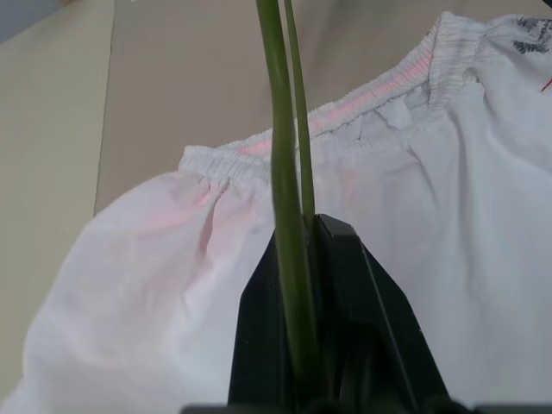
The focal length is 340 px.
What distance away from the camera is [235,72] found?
0.319 m

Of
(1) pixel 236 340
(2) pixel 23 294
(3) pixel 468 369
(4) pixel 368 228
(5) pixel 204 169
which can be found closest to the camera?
(1) pixel 236 340

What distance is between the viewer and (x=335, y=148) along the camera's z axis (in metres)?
0.208

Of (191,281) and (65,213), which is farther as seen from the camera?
(65,213)

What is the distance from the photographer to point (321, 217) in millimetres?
90

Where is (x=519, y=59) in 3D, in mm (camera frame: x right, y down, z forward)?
(132, -79, 179)

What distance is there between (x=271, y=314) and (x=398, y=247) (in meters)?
0.132

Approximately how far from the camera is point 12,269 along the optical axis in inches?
13.04

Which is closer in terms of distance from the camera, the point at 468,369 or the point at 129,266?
the point at 468,369

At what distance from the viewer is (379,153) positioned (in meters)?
0.198

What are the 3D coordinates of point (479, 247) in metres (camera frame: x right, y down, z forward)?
(0.101, 0.020, 0.164)

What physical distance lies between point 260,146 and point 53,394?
204 mm

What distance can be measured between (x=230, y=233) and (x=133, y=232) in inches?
2.72

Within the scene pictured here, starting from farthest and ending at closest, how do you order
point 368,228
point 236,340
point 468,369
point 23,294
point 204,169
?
point 23,294, point 204,169, point 368,228, point 468,369, point 236,340

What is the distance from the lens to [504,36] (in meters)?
0.186

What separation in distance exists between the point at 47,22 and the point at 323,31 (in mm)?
537

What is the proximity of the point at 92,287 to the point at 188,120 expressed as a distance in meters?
0.172

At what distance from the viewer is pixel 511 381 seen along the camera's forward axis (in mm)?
140

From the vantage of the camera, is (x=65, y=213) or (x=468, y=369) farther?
(x=65, y=213)

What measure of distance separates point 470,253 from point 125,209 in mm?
214

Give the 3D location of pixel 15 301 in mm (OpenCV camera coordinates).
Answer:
(-240, 87, 309)

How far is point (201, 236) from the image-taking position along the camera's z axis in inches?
8.45

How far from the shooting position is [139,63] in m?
0.396
